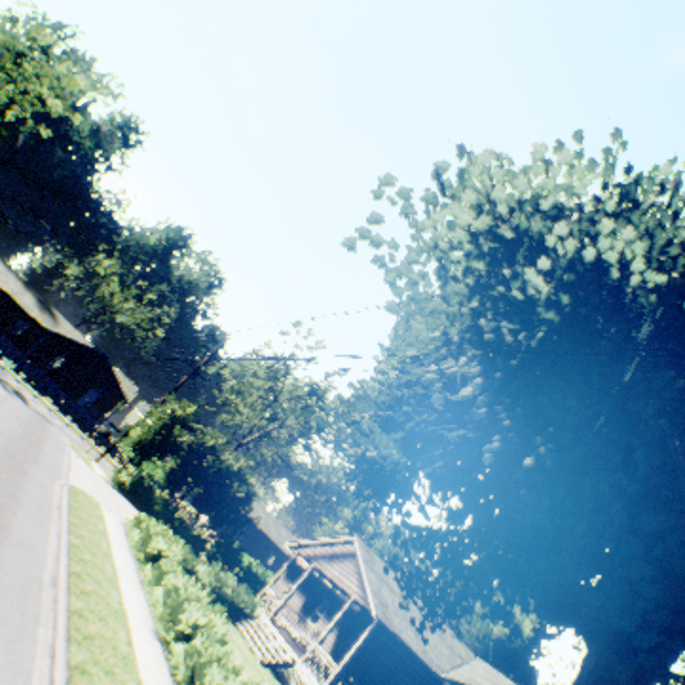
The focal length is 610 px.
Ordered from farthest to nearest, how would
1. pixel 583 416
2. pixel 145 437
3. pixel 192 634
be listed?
1. pixel 145 437
2. pixel 192 634
3. pixel 583 416

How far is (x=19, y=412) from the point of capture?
34.6m

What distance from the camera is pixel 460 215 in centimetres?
1114

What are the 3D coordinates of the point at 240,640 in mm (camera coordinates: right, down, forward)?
(-4336, 13078, 26643)

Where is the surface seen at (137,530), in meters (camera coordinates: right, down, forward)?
(-8.48, 8.00, 26.36)

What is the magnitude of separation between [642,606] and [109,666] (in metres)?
9.98

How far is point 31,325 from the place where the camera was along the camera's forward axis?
68.6 meters

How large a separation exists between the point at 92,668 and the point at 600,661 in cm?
1049

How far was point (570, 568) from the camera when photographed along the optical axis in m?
10.8

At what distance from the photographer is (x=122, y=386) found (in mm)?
73396

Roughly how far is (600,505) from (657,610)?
9.42 feet

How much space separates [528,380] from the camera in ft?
34.1

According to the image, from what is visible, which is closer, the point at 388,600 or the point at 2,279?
the point at 388,600

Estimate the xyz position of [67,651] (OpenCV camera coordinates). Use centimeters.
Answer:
(-477, 547, 1104)

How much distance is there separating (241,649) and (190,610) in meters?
9.36

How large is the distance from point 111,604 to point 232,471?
92.2 feet

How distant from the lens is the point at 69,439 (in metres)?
42.6

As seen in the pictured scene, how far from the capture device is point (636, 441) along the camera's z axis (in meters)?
8.82

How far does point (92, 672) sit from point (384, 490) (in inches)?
293

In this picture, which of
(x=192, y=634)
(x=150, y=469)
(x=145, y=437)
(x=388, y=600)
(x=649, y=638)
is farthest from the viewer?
(x=150, y=469)

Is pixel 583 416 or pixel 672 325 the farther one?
pixel 672 325

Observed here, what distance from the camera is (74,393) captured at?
69.9 metres
